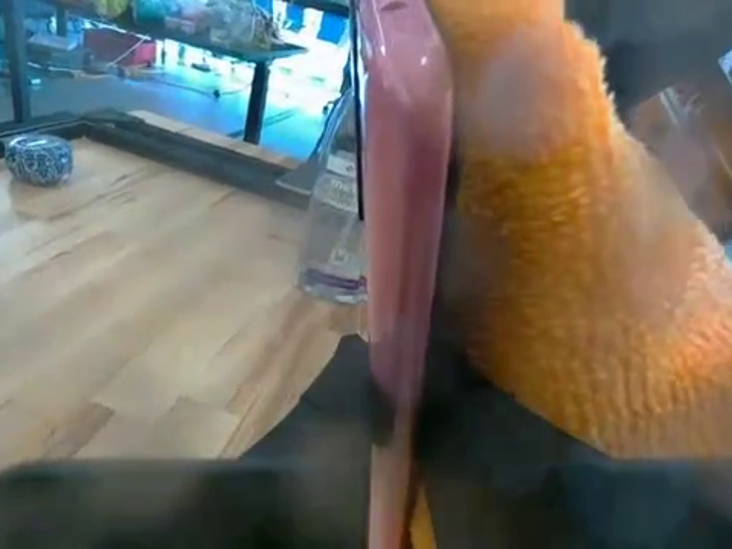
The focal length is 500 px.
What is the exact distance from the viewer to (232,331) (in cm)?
40.1

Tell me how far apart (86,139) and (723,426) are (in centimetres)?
77.4

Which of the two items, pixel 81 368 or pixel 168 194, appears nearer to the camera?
pixel 81 368

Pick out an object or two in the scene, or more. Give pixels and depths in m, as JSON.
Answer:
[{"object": "phone", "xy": [400, 229], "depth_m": 0.072}, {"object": "cloth", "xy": [590, 290], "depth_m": 0.089}]

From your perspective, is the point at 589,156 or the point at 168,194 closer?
the point at 589,156

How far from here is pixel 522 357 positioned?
88mm

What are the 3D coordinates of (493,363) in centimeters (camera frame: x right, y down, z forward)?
(2.3, 1.6, 8.8)

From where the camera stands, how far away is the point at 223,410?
0.324 meters

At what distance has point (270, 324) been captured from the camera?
1.397 feet

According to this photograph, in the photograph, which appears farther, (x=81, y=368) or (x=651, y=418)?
(x=81, y=368)

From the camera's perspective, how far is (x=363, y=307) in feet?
1.601

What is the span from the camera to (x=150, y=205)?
0.563 metres

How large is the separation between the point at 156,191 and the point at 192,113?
2.987 m

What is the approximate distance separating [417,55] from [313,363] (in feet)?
1.132

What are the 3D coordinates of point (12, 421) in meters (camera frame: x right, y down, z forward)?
(-0.204, 0.085, 0.275)

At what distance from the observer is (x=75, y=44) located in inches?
140.02

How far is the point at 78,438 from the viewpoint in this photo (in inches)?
10.90

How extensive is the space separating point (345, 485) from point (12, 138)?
657 mm
